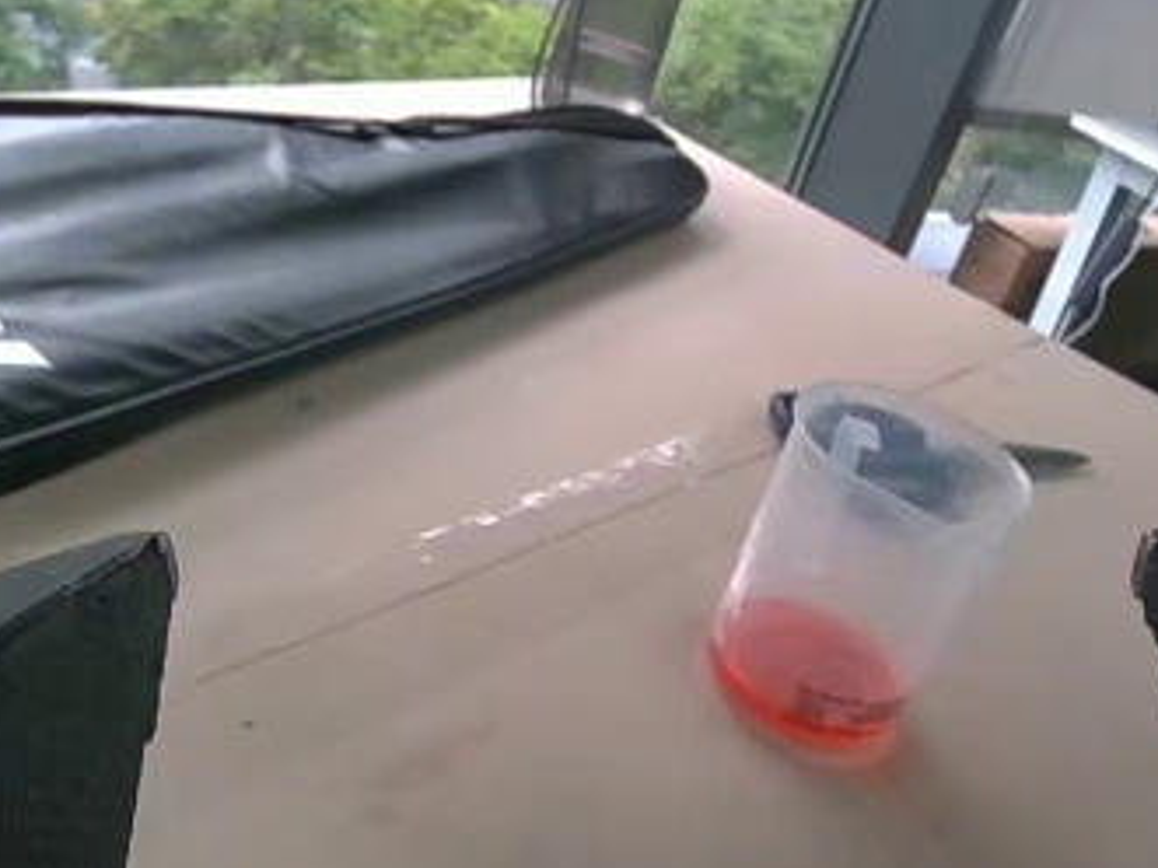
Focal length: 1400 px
Q: Tell me if the small cup at column 855, row 575 would slide into a 9 centimetres opening without touching the sides. Format: JSON
A: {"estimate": true}
Q: What's the overall length of the small cup at column 855, row 575, in centimetres? Format: JSON
A: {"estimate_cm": 10.7}
Q: From the camera, how far is the small cup at column 855, row 575, in centimetres? Format: JSON
A: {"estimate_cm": 38.8}
